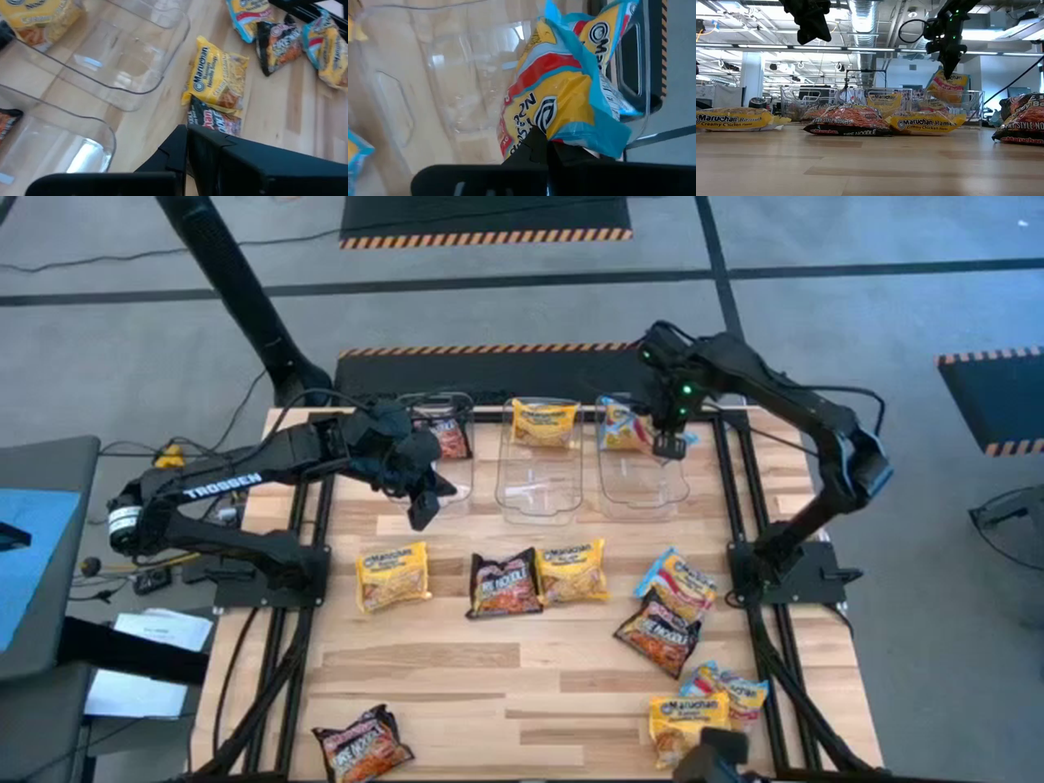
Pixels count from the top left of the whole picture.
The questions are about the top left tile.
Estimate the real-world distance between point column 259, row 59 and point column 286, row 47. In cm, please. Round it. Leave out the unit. 6
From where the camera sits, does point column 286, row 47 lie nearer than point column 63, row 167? no
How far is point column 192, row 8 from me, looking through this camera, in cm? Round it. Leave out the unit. 48
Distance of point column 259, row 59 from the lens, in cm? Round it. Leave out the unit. 47
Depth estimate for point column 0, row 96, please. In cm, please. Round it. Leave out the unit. 29
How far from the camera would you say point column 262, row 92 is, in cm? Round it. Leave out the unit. 44
